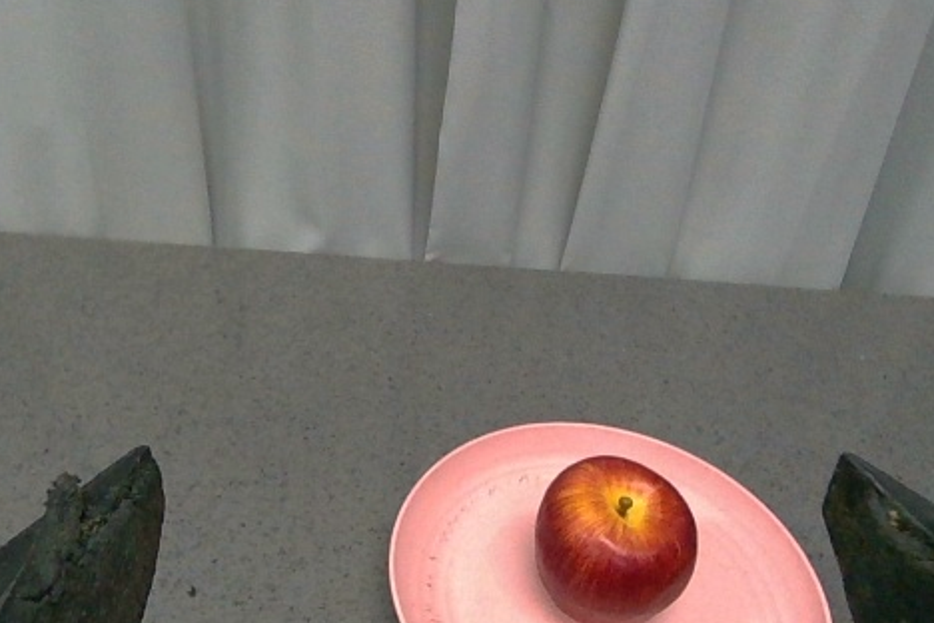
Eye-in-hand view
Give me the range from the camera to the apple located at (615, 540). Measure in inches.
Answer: Approximately 14.8 inches.
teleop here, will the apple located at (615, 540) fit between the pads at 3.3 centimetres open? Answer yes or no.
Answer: no
